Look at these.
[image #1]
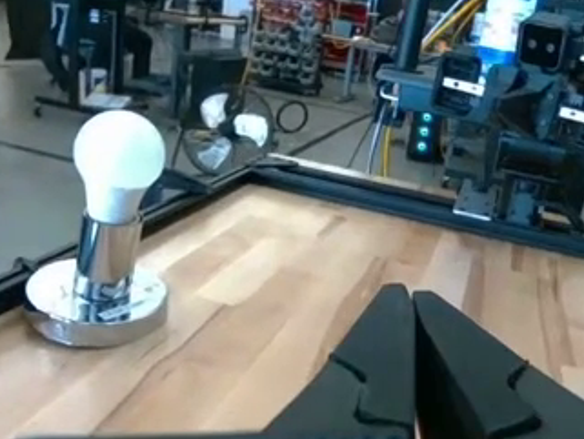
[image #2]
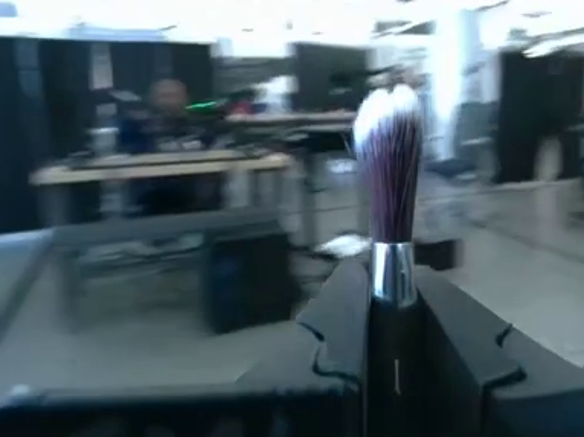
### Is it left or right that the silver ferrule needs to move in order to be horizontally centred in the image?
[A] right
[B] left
B

